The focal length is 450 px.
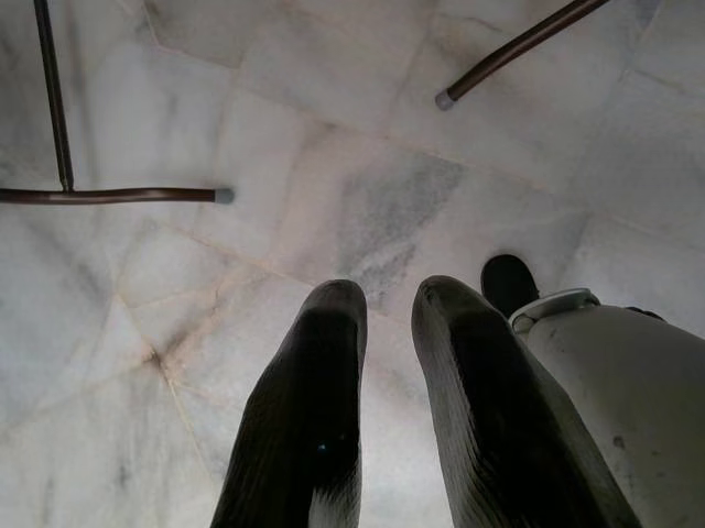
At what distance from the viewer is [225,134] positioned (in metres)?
0.769

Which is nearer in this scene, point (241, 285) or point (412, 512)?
point (412, 512)

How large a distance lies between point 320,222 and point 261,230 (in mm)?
102

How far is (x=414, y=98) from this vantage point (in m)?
0.684

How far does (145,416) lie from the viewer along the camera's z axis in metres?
0.784

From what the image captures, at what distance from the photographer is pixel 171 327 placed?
776 millimetres

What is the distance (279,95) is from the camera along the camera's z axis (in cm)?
74.5

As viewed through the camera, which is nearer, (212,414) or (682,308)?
(682,308)

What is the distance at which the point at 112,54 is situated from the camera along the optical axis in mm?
854

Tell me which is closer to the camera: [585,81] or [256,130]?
[585,81]

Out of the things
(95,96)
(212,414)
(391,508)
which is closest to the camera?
(391,508)

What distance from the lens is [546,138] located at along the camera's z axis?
2.103 feet

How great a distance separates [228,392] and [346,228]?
0.334 metres

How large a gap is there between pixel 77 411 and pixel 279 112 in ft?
2.160

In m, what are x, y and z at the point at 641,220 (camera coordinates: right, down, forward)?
(0.391, -0.059, 0.611)

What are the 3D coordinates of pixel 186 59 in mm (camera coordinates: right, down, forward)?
(-305, -368, 806)

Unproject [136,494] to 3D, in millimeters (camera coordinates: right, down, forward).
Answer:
(-387, 407, 786)

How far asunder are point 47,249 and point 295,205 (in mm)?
520

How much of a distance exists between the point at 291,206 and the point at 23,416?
674 mm

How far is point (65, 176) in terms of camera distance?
2.251 feet

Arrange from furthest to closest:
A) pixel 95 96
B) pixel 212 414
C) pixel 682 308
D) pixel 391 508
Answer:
pixel 95 96 → pixel 212 414 → pixel 391 508 → pixel 682 308

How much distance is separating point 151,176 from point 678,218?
2.733 feet

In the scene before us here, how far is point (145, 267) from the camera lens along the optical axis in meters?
0.796
